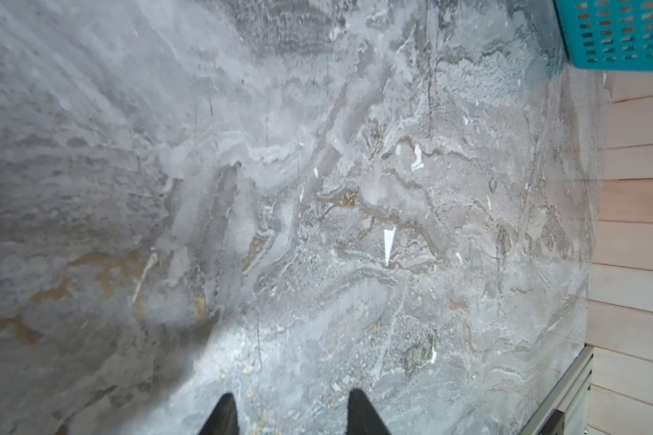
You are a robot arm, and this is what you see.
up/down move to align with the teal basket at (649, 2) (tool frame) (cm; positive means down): -12.6
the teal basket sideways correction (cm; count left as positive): -27.6
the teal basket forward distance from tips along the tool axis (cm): 22.1
